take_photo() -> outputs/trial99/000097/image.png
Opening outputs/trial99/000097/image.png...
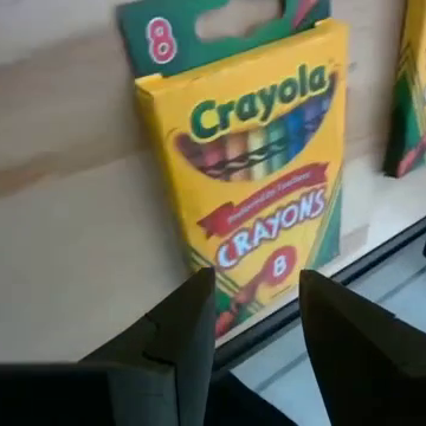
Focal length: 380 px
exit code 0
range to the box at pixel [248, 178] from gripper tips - 33 mm
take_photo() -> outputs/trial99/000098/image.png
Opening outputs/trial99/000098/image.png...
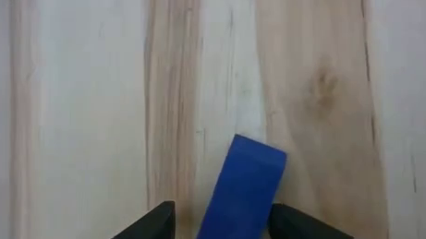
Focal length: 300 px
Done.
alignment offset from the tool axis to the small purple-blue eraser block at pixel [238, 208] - 2 mm to the right, 12 mm up
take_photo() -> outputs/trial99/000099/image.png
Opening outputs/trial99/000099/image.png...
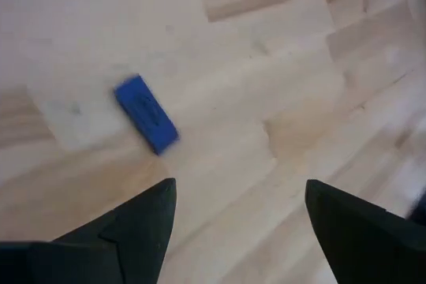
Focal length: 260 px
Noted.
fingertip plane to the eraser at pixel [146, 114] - 59 mm
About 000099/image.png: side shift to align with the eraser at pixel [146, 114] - 55 mm to the left
